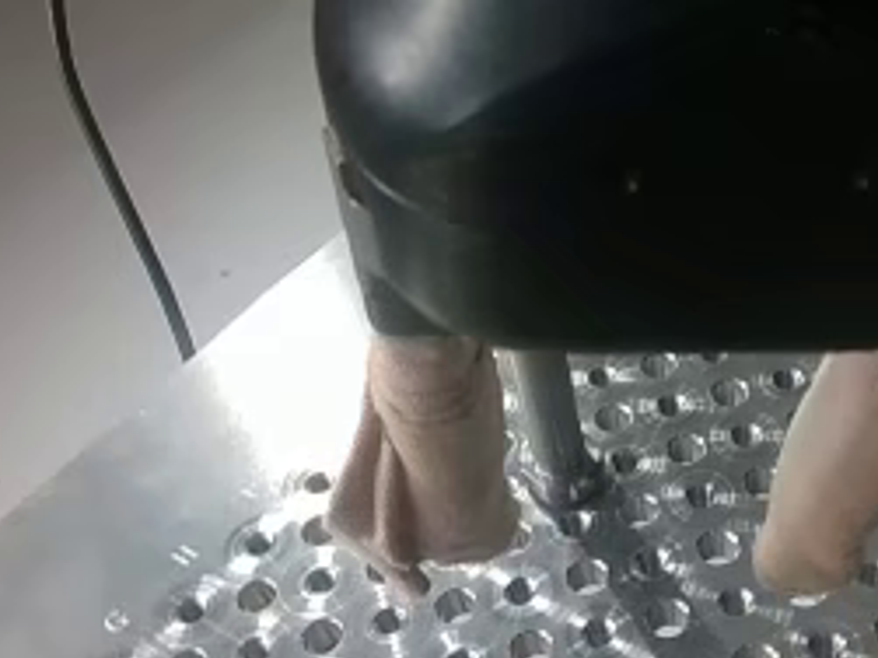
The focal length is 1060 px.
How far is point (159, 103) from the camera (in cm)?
166.6
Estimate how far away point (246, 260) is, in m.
1.389
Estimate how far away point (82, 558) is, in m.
0.242
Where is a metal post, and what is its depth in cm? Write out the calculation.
Pixel: (564, 474)
Edges: (526, 434), (580, 420)
Size in the image = √((580 − 526)² + (434 − 420)²) = 56 px
Actual size ≈ 1.2 cm
Depth = focal length × actual size / size in the image = 1060 × 1.2 / 56 = 22.7 cm
